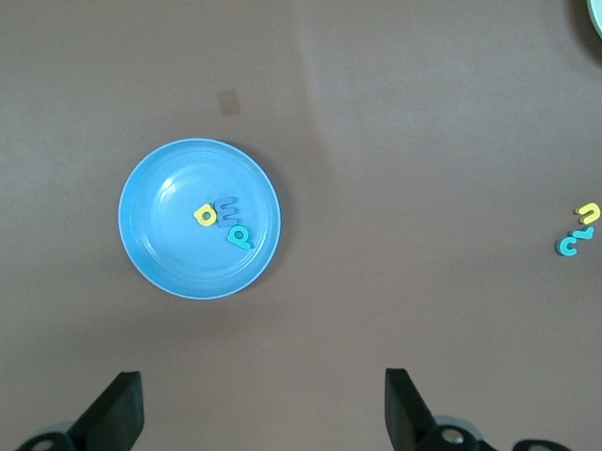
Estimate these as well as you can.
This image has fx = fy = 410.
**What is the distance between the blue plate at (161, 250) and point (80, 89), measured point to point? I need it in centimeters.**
Approximately 22.2 cm.

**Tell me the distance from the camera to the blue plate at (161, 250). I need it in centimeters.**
Approximately 51.9 cm.

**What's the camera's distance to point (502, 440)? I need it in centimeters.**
Approximately 57.5 cm.

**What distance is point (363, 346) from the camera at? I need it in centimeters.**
Approximately 55.0 cm.

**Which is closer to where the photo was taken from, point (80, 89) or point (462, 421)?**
Point (80, 89).

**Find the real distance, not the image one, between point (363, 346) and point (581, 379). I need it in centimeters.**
Approximately 30.2 cm.

